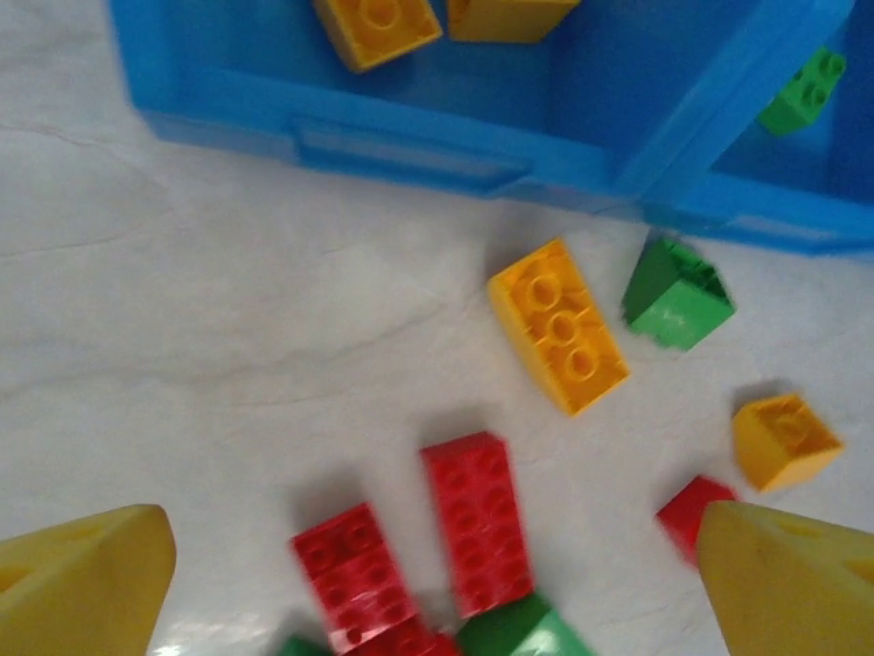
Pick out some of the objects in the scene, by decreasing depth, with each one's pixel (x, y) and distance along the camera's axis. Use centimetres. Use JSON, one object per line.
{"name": "blue plastic bin", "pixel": [810, 190], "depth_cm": 25.7}
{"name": "yellow toy block", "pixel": [779, 442], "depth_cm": 23.5}
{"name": "green toy block", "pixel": [805, 97], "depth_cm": 22.7}
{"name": "green toy block", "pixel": [673, 297], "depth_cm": 21.4}
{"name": "red toy block", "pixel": [473, 494], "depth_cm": 20.4}
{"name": "yellow toy block", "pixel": [545, 308], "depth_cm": 20.4}
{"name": "red toy block", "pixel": [358, 585], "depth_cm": 19.3}
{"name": "blue plastic bin", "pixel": [587, 116], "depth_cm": 19.1}
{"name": "yellow toy block", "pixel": [366, 34], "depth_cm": 18.0}

